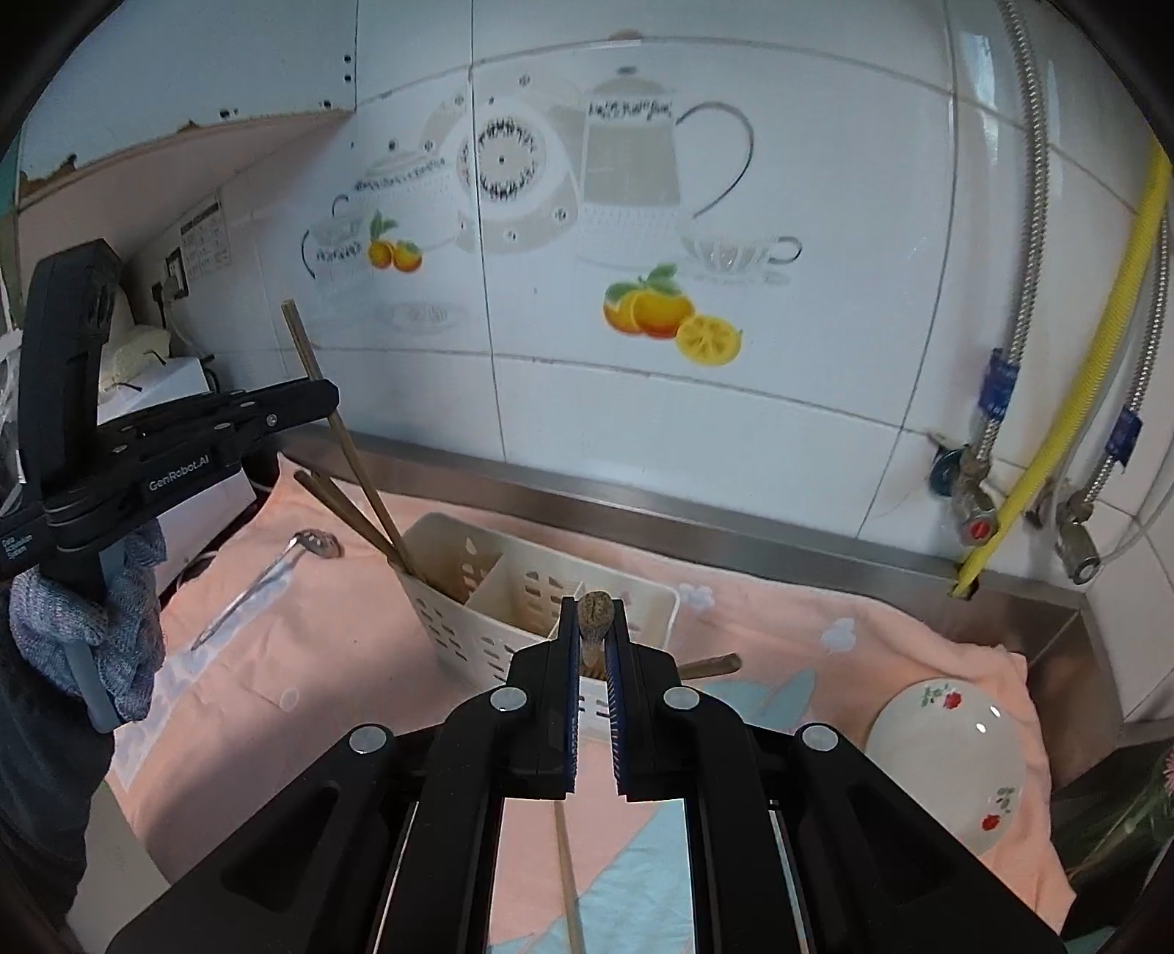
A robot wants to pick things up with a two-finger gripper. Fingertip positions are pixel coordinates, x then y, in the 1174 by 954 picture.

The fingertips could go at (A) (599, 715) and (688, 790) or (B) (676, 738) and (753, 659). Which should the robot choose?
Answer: B

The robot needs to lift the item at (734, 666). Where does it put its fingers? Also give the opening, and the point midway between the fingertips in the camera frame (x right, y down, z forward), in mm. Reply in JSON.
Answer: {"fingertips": [[651, 710], [764, 674]], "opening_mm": 54, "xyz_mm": [53, 83, 175]}

